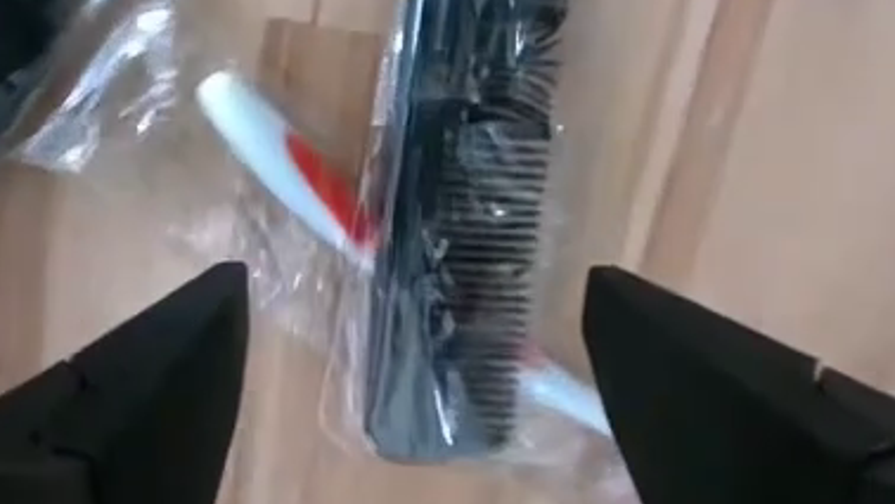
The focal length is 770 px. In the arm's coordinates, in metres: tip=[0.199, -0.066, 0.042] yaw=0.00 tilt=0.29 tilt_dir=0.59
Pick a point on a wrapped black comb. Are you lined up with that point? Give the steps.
Wrapped black comb: at (465, 126)
Spot straight below the gripper: (370, 256)
Offset right in the picture ≈ 0.016 m
Offset up in the picture ≈ 0.023 m
Picture right, in the arm's axes = (cos(yaw), sin(yaw)) = (cos(0.00), sin(0.00)) = (1.000, 0.000)
Picture up, in the arm's axes = (-sin(yaw), cos(yaw)) = (0.000, 1.000)
Move = offset right × picture right + offset up × picture up = 0.016 × (1.000, 0.000) + 0.023 × (0.000, 1.000) = (0.016, 0.023) m
Target = tip + move = (0.199, -0.066) + (0.016, 0.023) = (0.215, -0.043) m
Length of the move = √(0.016² + 0.023²) = 0.028 m
Lined up (within 0.02 m)? 0.028 ≥ 0.02, so no
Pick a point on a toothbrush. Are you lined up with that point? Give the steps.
Toothbrush: at (285, 173)
Spot straight below the gripper: (370, 256)
Offset right in the picture ≈ -0.015 m
Offset up in the picture ≈ 0.015 m
Picture right, in the arm's axes = (cos(yaw), sin(yaw)) = (cos(0.00), sin(0.00)) = (1.000, 0.000)
Picture up, in the arm's axes = (-sin(yaw), cos(yaw)) = (0.000, 1.000)
Move = offset right × picture right + offset up × picture up = -0.015 × (1.000, 0.000) + 0.015 × (0.000, 1.000) = (-0.015, 0.015) m
Target = tip + move = (0.199, -0.066) + (-0.015, 0.015) = (0.184, -0.051) m
Length of the move = √((-0.015)² + 0.015²) = 0.021 m
Lined up (within 0.02 m)? 0.021 ≥ 0.02, so no
